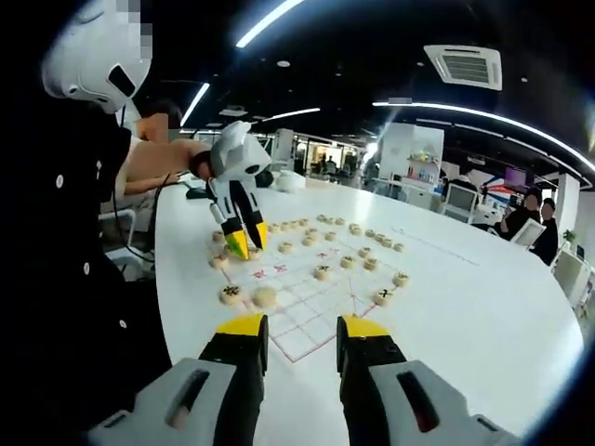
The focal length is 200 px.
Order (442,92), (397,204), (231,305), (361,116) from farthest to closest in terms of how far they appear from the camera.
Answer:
(361,116), (442,92), (397,204), (231,305)

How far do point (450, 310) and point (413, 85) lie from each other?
12.551 ft

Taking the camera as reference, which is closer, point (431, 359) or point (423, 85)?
point (431, 359)

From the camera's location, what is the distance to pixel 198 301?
0.637 ft

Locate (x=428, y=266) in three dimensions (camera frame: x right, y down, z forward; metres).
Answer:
(0.252, 0.084, 0.331)

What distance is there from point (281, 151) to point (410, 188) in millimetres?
3982

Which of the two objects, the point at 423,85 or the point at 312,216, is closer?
the point at 312,216

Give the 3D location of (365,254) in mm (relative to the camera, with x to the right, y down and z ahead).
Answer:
(117, 55, 350)

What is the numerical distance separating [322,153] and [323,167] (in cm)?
42.5

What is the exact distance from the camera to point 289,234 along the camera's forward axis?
0.42 m

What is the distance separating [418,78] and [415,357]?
12.247ft

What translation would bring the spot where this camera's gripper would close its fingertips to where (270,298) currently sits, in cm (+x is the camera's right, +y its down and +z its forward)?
(-4.8, 2.8, 7.9)

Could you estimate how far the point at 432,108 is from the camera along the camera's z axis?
3094mm

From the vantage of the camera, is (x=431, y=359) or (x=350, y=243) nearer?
(x=431, y=359)

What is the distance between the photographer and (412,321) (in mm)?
193

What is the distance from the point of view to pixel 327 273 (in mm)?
274

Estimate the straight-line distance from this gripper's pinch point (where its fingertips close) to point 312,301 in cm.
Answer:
10.6

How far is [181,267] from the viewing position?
0.822 feet

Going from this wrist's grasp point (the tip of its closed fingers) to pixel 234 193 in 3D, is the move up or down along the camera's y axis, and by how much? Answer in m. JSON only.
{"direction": "up", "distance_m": 0.108}

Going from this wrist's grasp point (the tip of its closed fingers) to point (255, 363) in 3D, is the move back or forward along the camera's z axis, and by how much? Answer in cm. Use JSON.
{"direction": "back", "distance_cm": 6.4}

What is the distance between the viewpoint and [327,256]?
0.34m

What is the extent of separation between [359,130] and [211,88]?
3.93m

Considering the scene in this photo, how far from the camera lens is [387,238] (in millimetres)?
427

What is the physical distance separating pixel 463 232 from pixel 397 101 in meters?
3.94

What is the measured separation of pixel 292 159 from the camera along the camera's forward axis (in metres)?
5.69

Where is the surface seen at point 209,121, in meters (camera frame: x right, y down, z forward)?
(-2.935, -3.257, 5.075)

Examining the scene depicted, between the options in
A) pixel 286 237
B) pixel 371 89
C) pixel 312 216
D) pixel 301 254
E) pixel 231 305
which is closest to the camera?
pixel 231 305
